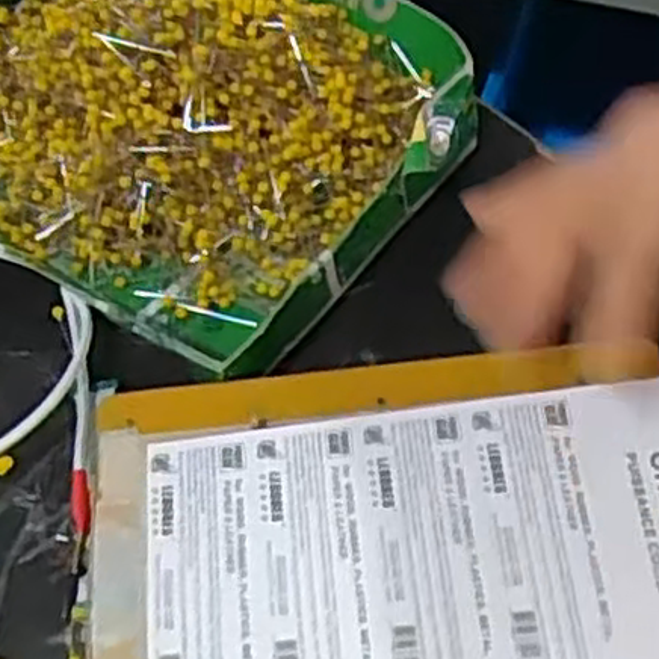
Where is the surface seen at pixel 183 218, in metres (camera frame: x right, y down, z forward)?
(-0.069, -0.053, 0.495)

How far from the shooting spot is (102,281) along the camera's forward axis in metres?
0.491

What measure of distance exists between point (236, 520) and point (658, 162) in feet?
0.648

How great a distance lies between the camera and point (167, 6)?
516mm

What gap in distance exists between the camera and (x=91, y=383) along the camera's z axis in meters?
0.467

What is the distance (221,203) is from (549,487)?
0.687 ft

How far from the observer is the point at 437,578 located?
0.373 m

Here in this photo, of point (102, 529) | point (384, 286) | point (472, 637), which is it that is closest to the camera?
point (472, 637)

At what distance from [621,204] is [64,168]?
275 mm

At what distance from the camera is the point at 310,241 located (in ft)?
1.610

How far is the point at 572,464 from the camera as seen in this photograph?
1.275 feet

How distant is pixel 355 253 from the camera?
1.578 feet

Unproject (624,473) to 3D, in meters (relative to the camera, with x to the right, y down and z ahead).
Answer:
(0.109, 0.053, 0.385)

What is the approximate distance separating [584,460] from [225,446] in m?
0.137

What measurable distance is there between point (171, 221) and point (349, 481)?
170mm

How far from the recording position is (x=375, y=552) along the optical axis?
38.0cm

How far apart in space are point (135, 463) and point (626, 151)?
0.713ft

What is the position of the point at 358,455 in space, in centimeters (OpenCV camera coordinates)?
(1.1, 4.8, 40.0)

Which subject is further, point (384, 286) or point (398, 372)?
point (384, 286)

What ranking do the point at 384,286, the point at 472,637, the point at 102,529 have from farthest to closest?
1. the point at 384,286
2. the point at 102,529
3. the point at 472,637

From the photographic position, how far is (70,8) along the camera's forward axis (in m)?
0.533

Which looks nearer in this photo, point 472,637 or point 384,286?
point 472,637

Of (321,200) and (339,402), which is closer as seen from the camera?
(339,402)
